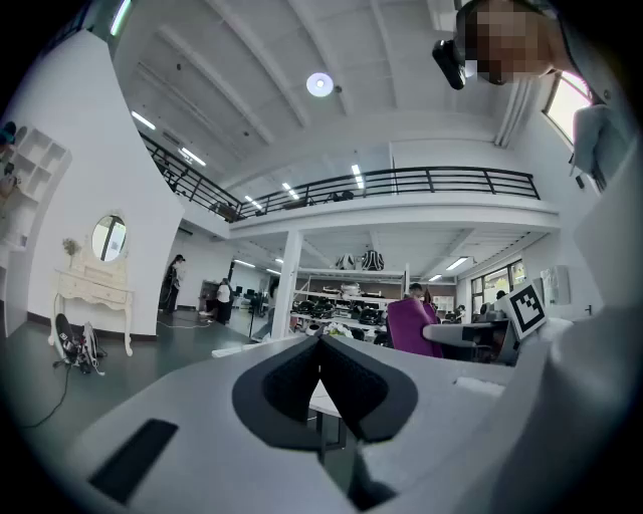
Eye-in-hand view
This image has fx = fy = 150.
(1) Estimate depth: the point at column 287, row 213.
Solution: 3188 mm
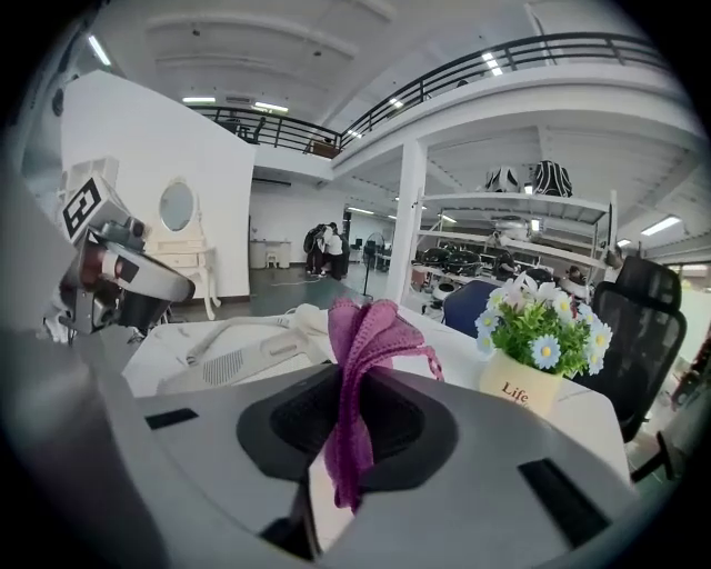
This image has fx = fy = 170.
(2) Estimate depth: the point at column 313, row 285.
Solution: 3463 mm
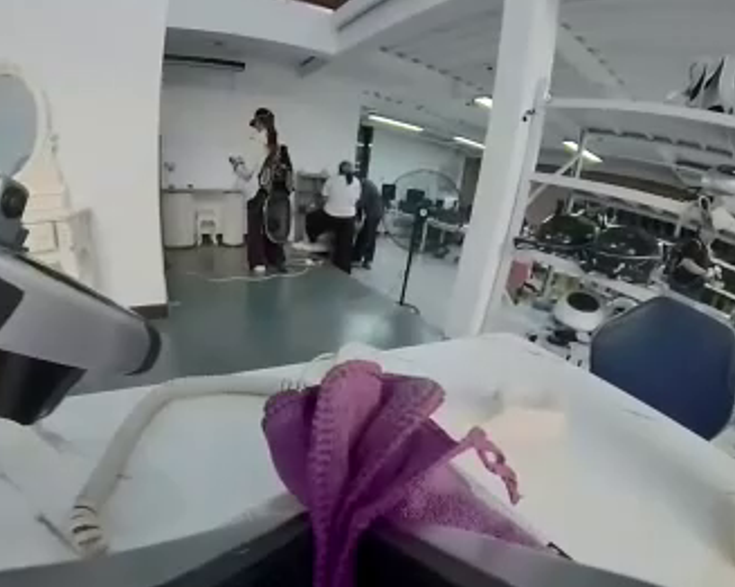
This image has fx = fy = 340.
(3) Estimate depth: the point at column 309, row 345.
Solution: 2122 mm
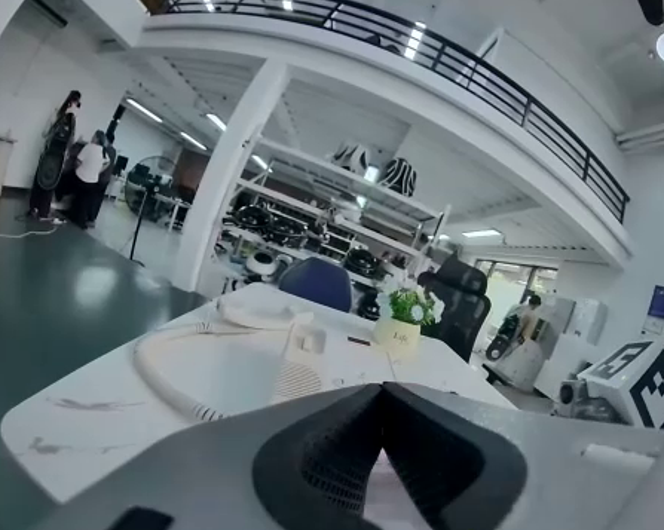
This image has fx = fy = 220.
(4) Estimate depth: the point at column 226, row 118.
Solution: 4240 mm
